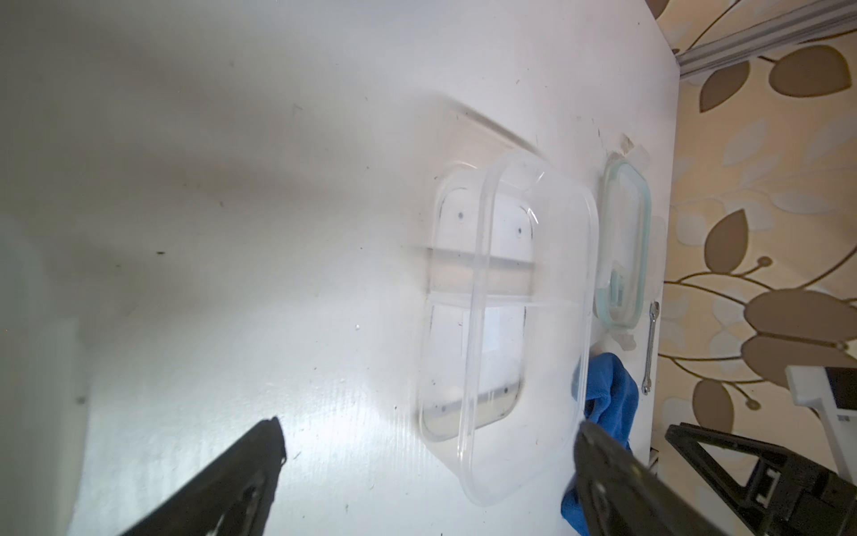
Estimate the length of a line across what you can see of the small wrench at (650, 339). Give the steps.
True size ≈ 15.2 cm
Edges: (645, 394), (655, 301)
Apparent size = √((655 - 645)² + (394 - 301)²) = 94 px
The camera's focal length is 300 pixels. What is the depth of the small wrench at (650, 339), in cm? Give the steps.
Depth = focal length · true size / apparent size = 300 · 15.2 / 94 = 48.5 cm
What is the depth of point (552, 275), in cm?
30.7
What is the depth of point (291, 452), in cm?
15.4
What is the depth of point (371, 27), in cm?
16.9
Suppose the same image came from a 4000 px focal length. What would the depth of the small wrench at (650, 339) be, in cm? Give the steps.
Depth = focal length · true size / apparent size = 4000 · 15.2 / 94 = 646.8 cm
